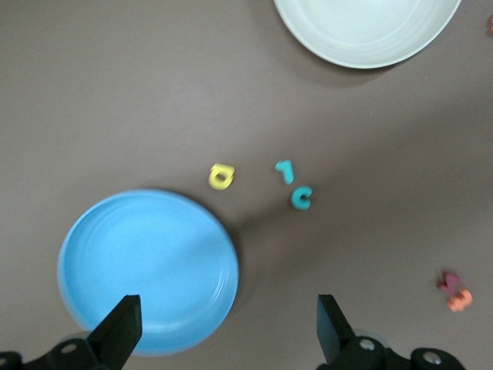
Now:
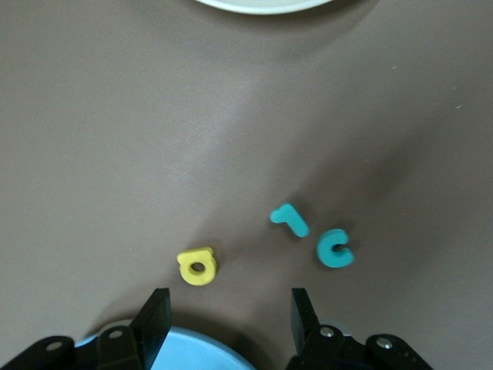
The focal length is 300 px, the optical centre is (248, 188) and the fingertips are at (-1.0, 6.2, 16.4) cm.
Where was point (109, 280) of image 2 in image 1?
[160, 163]
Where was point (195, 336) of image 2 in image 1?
[206, 213]
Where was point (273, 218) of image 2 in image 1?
[276, 166]
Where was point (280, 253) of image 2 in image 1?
[271, 188]
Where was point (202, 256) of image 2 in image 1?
[227, 171]
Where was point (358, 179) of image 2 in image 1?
[330, 164]
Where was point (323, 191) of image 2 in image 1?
[309, 163]
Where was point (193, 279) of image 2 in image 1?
[214, 183]
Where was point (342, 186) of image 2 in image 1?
[321, 164]
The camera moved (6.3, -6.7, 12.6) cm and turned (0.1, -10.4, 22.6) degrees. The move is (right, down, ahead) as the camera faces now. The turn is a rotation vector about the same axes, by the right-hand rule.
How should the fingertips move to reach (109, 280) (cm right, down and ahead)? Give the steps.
Match in image 1: (160, 163)
Lens distortion: small
With the camera's turn undone = (160, 163) rotated by (-0.1, 10.4, -22.6) degrees = (213, 188)
Disparity in x = 213 - 109 = 104 px
Pixels from centre = 213 - 248 = -35 px
Depth = (focal length * move right - pixels from centre * move ahead) / disparity = (300 * 6.3 - (-35) * 12.6) / 104 = (1890 - (-441)) / 104 = 2331 / 104 = 22.4 cm
Right of the camera = (x - centre x) * depth / focal length = (109 - 248) * 22.4 / 300 = -10.4 cm
Down from the camera = (y - centre y) * depth / focal length = (280 - 188) * 22.4 / 300 = 6.9 cm
From the fingertips = (right, down, depth) - fingertips = (-10.4, 6.9, 22.4) - (-1.0, 6.2, 16.4) = (-9.4, 0.7, 6.0) cm
Between the fingers? no
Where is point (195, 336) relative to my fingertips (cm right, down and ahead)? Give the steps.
Match in image 1: (206, 213)
Lens distortion: small
With the camera's turn undone = (206, 213) rotated by (-0.1, 10.4, -22.6) degrees = (272, 217)
Disparity in y = 217 - 336 = -119 px
Pixels from centre = 217 - 188 = 29 px
Depth = (focal length * move down - pixels from centre * move ahead) / disparity = (300 * (-6.7) - 29 * 12.6) / (-119) = (-2010 - 365.4) / (-119) = -2375.4 / (-119) = 20.0 cm
Right of the camera = (x - centre x) * depth / focal length = (195 - 248) * 20.0 / 300 = -3.5 cm
Down from the camera = (y - centre y) * depth / focal length = (336 - 188) * 20.0 / 300 = 9.9 cm
From the fingertips = (right, down, depth) - fingertips = (-3.5, 9.9, 20.0) - (-1.0, 6.2, 16.4) = (-2.5, 3.7, 3.6) cm
Between the fingers? no
